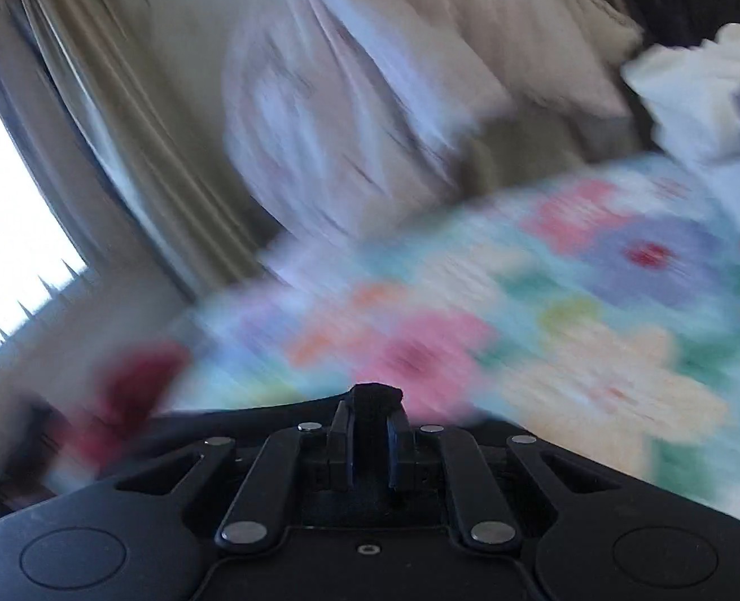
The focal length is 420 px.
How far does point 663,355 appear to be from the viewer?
9.91 inches

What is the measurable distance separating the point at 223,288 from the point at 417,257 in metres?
0.791

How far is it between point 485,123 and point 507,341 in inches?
14.47

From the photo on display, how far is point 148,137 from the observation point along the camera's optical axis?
112.1 centimetres

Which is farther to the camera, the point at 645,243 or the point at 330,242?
the point at 330,242

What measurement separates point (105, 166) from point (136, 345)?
0.571 meters

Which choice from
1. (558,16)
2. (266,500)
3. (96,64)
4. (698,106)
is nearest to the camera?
(266,500)

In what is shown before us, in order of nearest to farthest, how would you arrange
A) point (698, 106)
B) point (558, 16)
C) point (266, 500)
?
point (266, 500) → point (698, 106) → point (558, 16)

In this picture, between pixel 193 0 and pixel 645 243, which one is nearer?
pixel 645 243

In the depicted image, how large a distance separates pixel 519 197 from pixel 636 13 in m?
0.514

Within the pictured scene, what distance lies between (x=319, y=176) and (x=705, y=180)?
0.622m

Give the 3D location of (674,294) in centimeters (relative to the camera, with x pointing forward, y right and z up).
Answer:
(28.9, 25.8, 0.8)

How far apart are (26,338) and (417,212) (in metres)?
1.089

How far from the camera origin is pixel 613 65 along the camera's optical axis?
0.575 meters

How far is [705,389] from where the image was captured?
0.209 meters

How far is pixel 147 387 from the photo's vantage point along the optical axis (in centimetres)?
62.3

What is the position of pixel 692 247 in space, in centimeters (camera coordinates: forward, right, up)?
(31.7, 31.1, 5.5)

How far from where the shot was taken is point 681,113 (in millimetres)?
339

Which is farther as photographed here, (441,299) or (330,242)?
(330,242)

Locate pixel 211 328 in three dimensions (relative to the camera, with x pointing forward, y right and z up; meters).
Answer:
(0.838, -0.331, -0.057)

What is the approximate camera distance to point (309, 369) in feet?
1.629

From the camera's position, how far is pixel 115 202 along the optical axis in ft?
3.964

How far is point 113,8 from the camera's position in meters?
1.098
